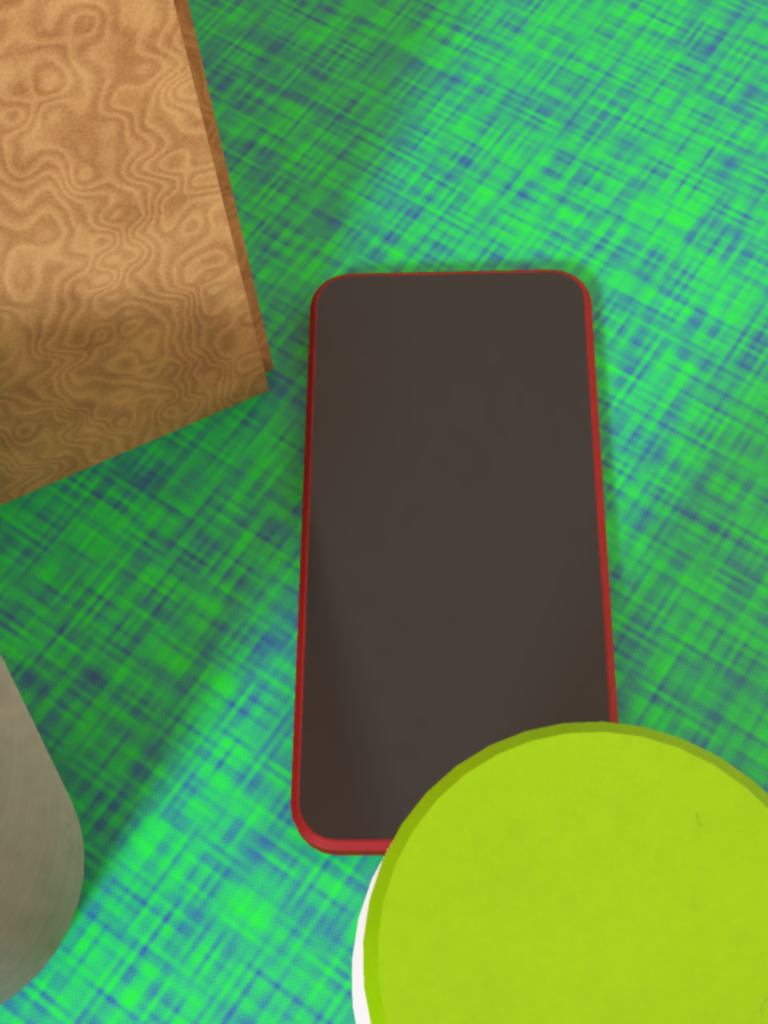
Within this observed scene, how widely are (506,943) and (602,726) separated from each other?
0.101ft

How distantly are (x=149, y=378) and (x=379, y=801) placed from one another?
0.111 m

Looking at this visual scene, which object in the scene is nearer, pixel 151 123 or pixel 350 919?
pixel 151 123

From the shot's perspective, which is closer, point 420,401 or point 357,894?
point 357,894

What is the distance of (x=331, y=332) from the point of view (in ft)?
1.145

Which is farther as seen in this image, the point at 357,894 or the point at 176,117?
the point at 357,894

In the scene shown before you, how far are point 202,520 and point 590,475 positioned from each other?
3.68 inches

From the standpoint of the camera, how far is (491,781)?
0.592ft

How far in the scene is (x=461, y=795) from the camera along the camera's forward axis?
180 mm

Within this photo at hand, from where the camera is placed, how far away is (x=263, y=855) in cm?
30.2

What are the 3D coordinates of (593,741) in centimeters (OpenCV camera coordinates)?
(2.7, 3.0, 18.2)

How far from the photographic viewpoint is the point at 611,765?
18.1cm

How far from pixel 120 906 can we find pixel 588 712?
10.9cm

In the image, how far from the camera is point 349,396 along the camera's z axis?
341 millimetres

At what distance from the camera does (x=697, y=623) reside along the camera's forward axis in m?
0.320

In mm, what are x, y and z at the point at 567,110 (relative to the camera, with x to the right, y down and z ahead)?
(51, -111, 386)

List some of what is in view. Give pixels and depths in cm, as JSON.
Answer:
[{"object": "phone", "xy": [443, 538], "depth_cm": 32.3}]

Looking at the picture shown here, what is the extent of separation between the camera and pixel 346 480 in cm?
33.1
